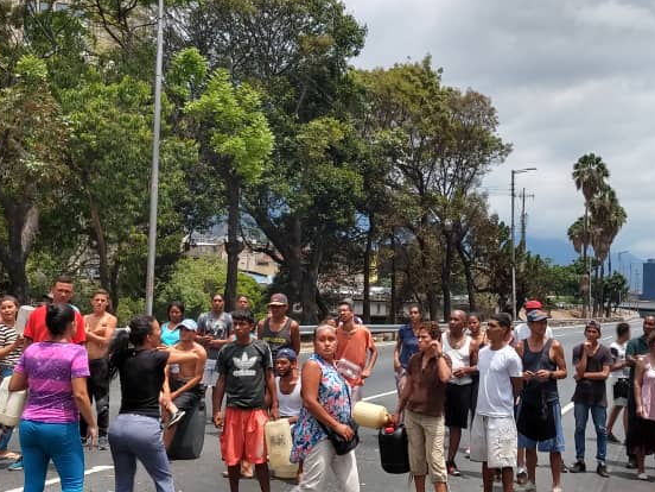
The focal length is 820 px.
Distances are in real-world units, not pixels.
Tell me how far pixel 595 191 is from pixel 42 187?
5930cm

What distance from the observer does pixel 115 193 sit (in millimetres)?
23820

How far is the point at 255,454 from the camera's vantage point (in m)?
6.96

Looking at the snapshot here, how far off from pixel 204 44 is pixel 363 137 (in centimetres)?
984

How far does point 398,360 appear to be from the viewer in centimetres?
1072

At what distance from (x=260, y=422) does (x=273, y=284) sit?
4194 centimetres

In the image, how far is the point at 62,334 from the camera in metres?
5.72

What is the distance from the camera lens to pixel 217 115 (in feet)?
86.9

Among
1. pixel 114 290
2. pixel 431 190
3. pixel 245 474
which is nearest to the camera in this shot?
pixel 245 474

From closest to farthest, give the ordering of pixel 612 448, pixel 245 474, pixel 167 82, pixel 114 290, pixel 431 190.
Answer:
1. pixel 245 474
2. pixel 612 448
3. pixel 167 82
4. pixel 114 290
5. pixel 431 190

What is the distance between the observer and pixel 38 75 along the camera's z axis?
2233 centimetres

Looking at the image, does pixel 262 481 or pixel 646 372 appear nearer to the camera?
pixel 262 481

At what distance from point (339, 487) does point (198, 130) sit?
24676mm

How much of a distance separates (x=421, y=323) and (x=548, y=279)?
71.9 m

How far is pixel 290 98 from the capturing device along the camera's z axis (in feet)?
115

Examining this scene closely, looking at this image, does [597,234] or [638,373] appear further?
[597,234]

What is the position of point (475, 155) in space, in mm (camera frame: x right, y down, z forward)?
(7812, -4785, 42916)

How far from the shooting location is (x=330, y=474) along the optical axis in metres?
6.13

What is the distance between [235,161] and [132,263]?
8.72 m

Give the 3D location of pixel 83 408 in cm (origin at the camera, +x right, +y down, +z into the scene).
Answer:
(-160, 107, 557)

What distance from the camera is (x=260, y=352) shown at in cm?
719

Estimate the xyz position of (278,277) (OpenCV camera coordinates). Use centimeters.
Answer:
(-274, 180, 4708)

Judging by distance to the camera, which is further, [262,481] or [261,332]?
[261,332]
